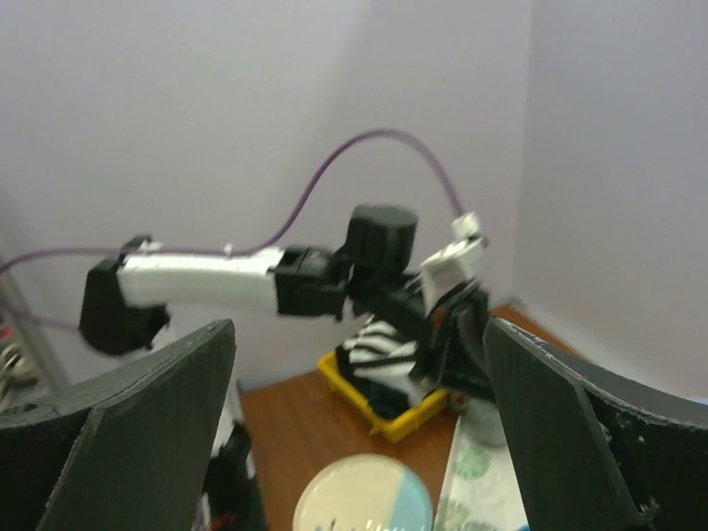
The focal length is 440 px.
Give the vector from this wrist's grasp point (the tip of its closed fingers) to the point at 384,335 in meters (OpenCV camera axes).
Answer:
(0.043, 0.106, 0.700)

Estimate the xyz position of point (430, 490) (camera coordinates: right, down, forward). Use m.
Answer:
(0.108, 0.347, 0.688)

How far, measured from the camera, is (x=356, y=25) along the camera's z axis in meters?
0.763

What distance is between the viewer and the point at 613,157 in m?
0.780

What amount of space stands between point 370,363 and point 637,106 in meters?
0.634

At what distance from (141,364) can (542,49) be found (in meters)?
0.985

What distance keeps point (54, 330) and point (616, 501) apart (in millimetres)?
925

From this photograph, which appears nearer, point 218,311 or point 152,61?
point 152,61

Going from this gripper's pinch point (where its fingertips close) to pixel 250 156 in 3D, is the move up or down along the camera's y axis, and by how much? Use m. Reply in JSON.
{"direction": "up", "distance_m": 0.227}

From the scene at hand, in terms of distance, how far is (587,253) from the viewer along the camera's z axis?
897mm

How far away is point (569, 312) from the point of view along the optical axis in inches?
38.95

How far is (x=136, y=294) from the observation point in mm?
477

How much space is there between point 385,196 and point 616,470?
86.6cm

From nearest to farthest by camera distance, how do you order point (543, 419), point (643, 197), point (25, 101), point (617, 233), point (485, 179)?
point (543, 419) < point (25, 101) < point (643, 197) < point (617, 233) < point (485, 179)

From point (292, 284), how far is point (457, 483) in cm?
45.8

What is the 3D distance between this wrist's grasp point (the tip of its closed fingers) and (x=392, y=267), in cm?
29.2

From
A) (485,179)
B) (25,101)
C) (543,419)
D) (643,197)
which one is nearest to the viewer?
(543,419)

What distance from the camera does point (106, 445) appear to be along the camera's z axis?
75 millimetres

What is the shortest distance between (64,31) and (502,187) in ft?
2.853

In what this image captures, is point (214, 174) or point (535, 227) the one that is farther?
point (535, 227)

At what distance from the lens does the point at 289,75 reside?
2.479 feet

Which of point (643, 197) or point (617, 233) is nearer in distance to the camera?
point (643, 197)

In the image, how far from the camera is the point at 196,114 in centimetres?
72.7

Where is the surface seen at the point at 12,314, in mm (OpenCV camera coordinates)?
(-583, 71, 715)

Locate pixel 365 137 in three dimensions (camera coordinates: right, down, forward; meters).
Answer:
(0.005, -0.262, 0.849)

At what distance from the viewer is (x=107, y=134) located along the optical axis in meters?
0.690

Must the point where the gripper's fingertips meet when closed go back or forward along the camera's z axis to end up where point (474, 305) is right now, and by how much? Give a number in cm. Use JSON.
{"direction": "forward", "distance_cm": 25.7}
